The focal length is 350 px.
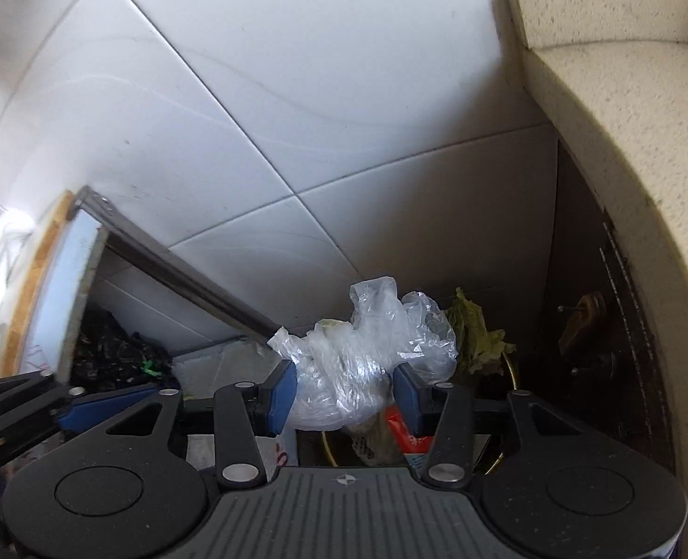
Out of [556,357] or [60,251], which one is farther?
[556,357]

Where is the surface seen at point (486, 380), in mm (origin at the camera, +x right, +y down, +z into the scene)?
(155, 109, 345)

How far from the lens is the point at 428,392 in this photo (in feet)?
0.33

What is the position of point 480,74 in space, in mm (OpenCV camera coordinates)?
(91, -140, 194)

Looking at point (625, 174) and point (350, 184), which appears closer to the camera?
point (625, 174)

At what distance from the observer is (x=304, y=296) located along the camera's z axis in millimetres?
445

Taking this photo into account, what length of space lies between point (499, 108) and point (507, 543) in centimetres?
25.7

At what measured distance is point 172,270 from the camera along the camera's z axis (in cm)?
34.0

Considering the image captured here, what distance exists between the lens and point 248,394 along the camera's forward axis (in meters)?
0.10

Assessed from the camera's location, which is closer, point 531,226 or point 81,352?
point 531,226

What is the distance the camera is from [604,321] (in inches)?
7.38

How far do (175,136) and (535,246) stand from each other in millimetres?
361

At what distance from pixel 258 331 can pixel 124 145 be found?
306mm

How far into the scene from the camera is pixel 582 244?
221 mm

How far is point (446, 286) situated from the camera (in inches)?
16.26

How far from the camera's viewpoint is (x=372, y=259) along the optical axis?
377 millimetres

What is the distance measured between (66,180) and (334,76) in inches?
10.66

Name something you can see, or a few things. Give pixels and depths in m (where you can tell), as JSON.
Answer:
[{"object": "crumpled clear plastic bag", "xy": [370, 347]}, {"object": "leaf", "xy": [475, 337], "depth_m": 0.328}]
